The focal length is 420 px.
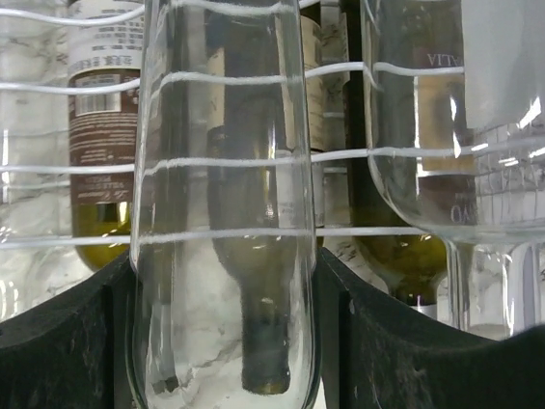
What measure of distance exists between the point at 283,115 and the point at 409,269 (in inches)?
6.33

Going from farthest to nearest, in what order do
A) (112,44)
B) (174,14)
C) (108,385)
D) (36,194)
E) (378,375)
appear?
(36,194)
(112,44)
(174,14)
(108,385)
(378,375)

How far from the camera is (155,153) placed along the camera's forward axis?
0.129 meters

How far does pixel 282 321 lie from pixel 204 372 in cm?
2.6

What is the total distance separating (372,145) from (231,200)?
0.100 m

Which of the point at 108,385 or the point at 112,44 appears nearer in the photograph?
the point at 108,385

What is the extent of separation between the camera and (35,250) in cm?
31.1

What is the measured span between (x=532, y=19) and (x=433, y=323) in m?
0.165

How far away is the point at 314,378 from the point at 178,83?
10.1 centimetres

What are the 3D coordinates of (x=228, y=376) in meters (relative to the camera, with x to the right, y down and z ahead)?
(-0.012, 0.047, 0.115)

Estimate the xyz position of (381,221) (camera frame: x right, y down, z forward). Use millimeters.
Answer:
(65, 10, 256)

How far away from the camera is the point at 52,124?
316 millimetres

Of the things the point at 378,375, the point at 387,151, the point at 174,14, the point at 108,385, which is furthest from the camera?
the point at 387,151

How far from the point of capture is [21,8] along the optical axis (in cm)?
32.0

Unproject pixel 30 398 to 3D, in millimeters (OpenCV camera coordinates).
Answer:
(-36, 29, 59)

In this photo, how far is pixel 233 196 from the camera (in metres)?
0.125

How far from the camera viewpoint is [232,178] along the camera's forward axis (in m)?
0.126

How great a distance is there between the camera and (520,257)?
0.163 metres

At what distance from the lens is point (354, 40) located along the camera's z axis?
0.813ft

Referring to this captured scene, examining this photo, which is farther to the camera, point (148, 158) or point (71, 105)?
point (71, 105)

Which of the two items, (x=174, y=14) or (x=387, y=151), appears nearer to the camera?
(x=174, y=14)

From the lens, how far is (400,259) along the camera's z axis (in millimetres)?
261

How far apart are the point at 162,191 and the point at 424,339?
83mm
